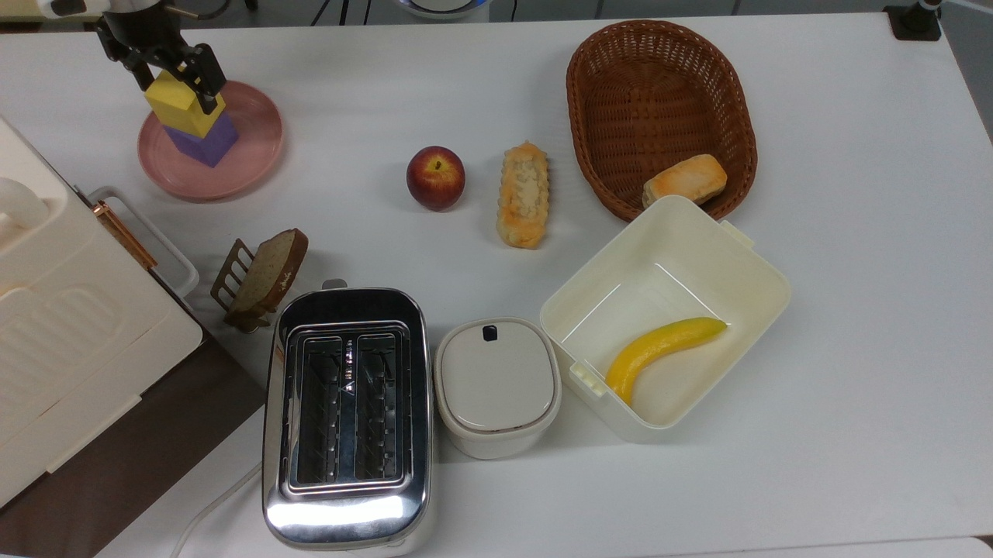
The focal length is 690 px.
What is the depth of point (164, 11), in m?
0.751
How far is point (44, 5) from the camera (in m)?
0.687
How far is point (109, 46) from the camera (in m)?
0.826
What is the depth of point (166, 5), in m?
0.751
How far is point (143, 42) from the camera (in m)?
0.759
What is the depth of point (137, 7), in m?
0.716
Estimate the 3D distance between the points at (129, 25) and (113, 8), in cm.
2.7
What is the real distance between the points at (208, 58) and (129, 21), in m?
0.088
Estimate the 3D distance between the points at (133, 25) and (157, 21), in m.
0.025
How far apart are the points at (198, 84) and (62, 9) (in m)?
0.160
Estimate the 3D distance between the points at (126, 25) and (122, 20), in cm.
0.6
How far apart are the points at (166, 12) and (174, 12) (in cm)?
1.7
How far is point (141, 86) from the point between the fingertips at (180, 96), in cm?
4.7
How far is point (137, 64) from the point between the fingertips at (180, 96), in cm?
5.8
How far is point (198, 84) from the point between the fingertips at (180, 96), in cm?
7.4
